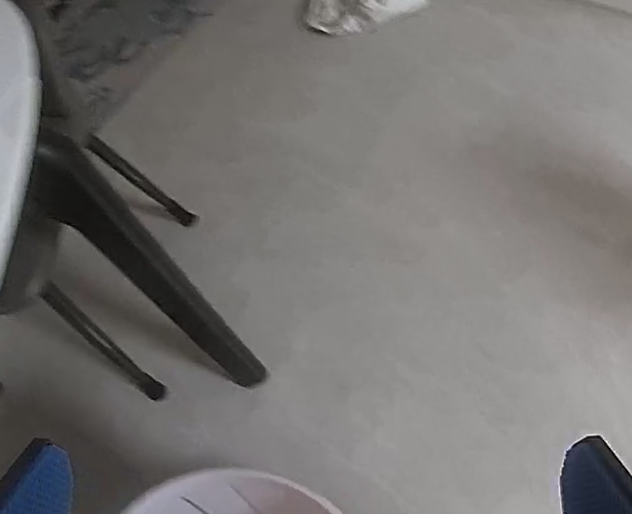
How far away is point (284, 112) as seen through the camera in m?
1.497

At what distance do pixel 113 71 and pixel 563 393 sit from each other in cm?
162.1

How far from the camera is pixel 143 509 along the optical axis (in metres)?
0.470

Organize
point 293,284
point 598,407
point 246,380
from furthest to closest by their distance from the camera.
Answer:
point 293,284
point 246,380
point 598,407

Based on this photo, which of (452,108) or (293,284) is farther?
(452,108)

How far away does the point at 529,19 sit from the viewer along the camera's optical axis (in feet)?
5.041

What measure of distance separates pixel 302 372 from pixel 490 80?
0.875 metres

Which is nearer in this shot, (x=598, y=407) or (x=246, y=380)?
(x=598, y=407)

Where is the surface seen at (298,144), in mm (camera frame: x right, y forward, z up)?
(-43, 1424, 270)

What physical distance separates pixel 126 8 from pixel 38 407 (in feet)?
5.083

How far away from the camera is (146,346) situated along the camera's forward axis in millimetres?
1196

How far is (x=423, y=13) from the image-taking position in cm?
162.5

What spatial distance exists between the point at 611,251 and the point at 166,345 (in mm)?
922

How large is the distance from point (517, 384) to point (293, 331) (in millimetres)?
434

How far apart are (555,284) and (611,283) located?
0.373 ft

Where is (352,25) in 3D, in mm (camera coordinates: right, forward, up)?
(104, 1620, 661)

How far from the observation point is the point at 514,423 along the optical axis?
95.6cm

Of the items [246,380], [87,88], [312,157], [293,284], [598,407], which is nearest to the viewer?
[598,407]

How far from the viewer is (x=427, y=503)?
91.2 cm

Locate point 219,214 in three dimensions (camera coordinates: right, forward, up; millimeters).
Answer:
(-220, 1353, 97)

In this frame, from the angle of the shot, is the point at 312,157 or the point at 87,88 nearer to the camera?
the point at 312,157

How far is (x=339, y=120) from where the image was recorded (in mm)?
1441

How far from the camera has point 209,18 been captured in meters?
1.850
